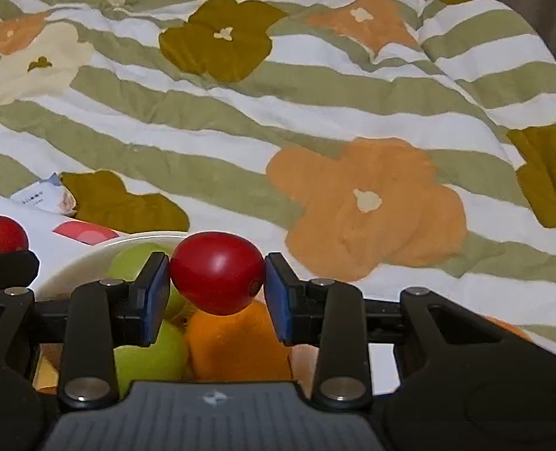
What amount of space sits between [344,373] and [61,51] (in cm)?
94.9

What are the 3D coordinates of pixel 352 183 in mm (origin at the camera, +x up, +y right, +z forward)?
(57, 104, 602)

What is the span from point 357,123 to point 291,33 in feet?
0.749

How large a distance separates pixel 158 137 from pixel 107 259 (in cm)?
43.2

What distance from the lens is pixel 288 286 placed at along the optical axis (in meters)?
0.115

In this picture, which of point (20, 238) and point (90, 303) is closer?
point (90, 303)

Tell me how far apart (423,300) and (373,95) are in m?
0.632

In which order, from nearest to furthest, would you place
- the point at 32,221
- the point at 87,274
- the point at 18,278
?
the point at 18,278
the point at 87,274
the point at 32,221

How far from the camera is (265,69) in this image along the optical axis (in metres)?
0.722

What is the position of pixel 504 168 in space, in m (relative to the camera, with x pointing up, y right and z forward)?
(0.074, 0.349, 0.598)

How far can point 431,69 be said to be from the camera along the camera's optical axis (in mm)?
735

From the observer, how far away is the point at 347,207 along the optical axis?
57.6 cm

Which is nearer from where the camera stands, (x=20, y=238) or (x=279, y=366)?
(x=20, y=238)

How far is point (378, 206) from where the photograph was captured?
57.6 cm

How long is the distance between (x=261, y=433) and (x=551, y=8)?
134.6 cm

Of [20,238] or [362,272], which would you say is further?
[362,272]

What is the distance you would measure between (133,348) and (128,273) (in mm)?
57

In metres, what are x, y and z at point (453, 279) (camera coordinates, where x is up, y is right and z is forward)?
(-0.074, 0.224, 0.520)

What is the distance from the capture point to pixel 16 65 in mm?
780

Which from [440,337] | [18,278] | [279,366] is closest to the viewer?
[440,337]

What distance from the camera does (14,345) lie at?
0.067 m

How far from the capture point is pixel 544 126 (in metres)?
0.678

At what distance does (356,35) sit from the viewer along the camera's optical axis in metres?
0.829
